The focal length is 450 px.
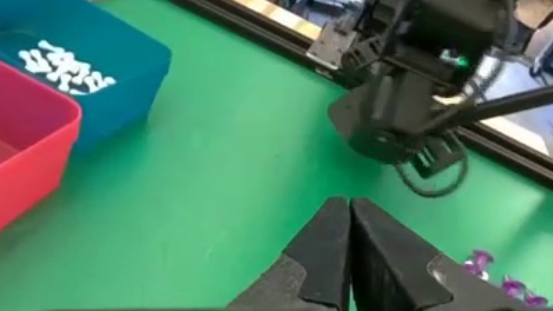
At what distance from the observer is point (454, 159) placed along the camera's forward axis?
1.559 ft

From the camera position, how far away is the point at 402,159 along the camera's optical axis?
16.14 inches

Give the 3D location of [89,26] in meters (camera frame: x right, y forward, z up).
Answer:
(-0.189, 0.461, 0.130)

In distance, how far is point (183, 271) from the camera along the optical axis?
348 mm

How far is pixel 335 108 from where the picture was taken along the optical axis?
1.654ft

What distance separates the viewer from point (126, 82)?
38.8 centimetres

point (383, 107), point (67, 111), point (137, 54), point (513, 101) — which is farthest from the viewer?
point (513, 101)

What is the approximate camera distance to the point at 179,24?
66.0 cm

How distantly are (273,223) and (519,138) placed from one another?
1.929ft

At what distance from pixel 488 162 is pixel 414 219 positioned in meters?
0.267

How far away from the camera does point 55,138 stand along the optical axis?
1.016ft

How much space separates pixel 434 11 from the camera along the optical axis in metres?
0.347

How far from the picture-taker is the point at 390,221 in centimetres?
8.9

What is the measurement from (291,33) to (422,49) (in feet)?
1.279

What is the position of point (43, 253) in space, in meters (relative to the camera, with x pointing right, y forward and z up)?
(-0.161, 0.322, -0.068)

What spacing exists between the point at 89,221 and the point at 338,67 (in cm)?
47.1

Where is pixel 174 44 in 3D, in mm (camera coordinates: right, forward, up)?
(-136, 609, 149)

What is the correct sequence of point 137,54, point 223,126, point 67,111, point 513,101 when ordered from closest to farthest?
point 67,111, point 137,54, point 223,126, point 513,101

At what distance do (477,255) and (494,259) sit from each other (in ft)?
0.135

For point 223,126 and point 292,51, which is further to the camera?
point 292,51

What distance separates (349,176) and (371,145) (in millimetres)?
130

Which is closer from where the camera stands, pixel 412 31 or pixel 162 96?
pixel 412 31

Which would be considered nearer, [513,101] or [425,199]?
[425,199]
